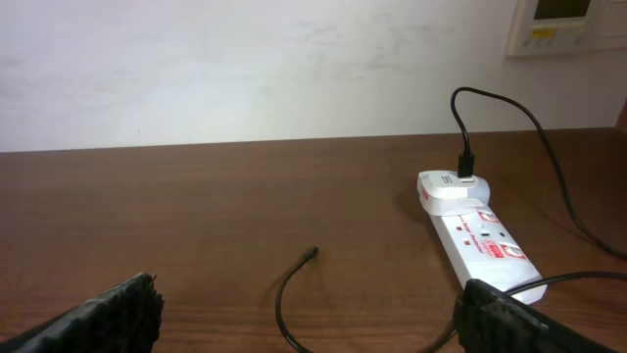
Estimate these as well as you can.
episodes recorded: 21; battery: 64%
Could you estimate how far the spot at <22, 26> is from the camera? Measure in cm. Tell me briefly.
About 54 cm from the camera.

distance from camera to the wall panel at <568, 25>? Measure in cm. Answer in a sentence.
The wall panel at <568, 25> sits about 51 cm away.

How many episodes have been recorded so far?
21 episodes have been recorded.

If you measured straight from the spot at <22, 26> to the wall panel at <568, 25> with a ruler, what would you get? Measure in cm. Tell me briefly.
Around 91 cm.

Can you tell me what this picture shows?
A white power strip with a charger and black cables lies on a dark brown wooden surface against a pale wall, with two dark gripper fingers reaching in from the lower edges.

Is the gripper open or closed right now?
It's open.

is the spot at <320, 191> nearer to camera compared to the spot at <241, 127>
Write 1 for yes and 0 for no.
1

